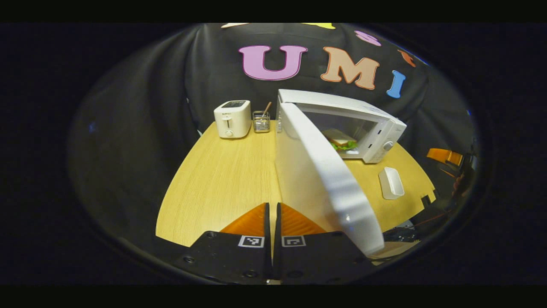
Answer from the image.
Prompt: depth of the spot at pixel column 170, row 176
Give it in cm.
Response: 55.9 cm

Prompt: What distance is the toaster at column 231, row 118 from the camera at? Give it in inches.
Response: 19.3 in

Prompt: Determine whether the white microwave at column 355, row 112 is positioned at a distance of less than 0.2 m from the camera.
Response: no

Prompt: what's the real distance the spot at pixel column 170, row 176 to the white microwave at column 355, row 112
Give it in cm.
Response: 84.0 cm

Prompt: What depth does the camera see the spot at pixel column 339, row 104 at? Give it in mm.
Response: 320 mm

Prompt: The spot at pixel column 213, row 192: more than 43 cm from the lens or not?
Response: no

